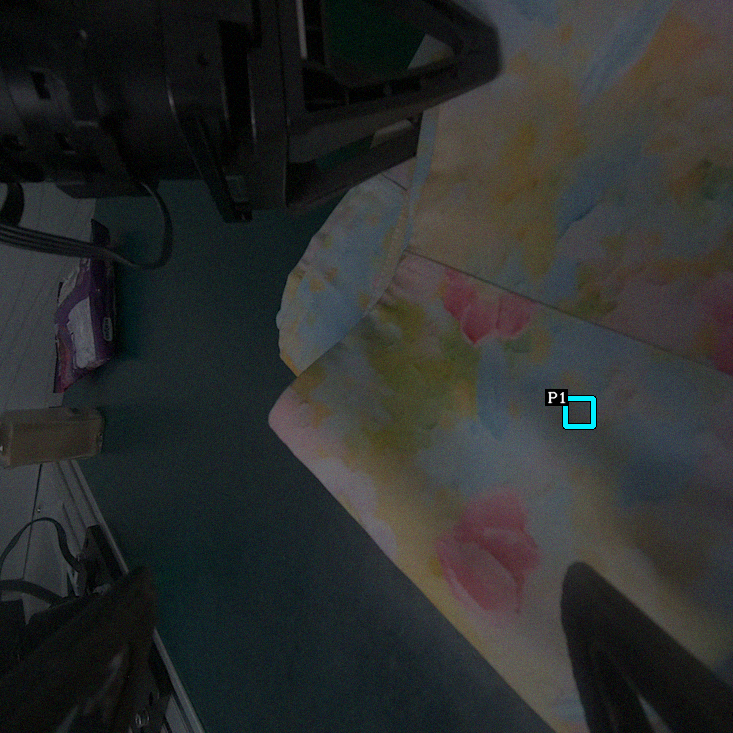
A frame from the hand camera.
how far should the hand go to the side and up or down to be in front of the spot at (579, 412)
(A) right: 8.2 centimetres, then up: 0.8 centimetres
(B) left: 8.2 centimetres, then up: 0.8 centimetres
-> A
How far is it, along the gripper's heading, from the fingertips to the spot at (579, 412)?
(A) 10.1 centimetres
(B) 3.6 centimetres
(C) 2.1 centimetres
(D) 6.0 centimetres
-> D
